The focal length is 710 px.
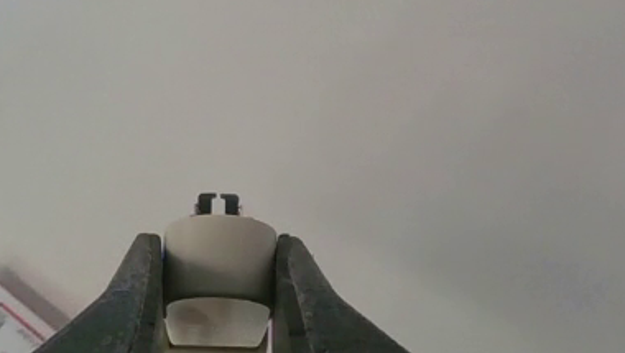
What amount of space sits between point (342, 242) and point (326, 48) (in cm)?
13.2

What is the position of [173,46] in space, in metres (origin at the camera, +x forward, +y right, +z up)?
(0.440, -0.089, 0.082)

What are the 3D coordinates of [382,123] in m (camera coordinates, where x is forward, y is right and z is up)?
(0.405, 0.038, 0.030)

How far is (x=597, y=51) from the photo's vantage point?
0.43 m

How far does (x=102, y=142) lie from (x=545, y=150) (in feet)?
0.81

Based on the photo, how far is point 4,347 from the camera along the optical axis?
32.2 cm

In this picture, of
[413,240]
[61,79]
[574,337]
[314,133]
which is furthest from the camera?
[61,79]

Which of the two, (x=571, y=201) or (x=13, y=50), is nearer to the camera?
(x=571, y=201)

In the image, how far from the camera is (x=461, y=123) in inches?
15.89

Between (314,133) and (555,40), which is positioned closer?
(314,133)

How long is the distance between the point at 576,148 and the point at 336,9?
166 millimetres

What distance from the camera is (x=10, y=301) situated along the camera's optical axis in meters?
0.34

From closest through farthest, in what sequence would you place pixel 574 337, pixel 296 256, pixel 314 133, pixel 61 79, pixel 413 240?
1. pixel 296 256
2. pixel 574 337
3. pixel 413 240
4. pixel 314 133
5. pixel 61 79

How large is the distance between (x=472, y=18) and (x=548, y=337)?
20.1 cm

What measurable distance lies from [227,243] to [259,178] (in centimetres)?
25.8

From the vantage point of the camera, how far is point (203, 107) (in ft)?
1.36

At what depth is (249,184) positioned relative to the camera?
1.264 feet

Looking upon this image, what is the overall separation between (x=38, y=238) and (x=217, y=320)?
26.9 cm

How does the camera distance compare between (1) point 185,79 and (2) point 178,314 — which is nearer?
(2) point 178,314

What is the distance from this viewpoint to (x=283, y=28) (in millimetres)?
445

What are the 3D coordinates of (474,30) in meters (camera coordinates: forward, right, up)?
(0.440, 0.096, 0.089)

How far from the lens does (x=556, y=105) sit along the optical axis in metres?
0.41

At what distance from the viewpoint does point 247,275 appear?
0.13 m
